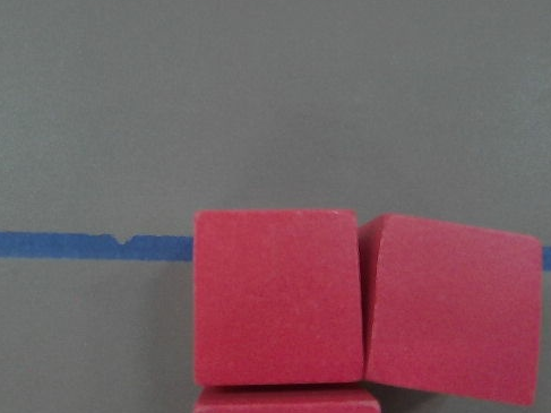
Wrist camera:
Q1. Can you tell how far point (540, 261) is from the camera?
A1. About 6.5 in

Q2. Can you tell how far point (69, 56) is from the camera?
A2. About 8.3 in

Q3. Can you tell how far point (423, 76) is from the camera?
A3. About 8.9 in

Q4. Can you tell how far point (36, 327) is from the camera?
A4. About 7.5 in

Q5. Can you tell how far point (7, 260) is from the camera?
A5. About 7.7 in

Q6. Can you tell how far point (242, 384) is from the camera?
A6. About 6.0 in

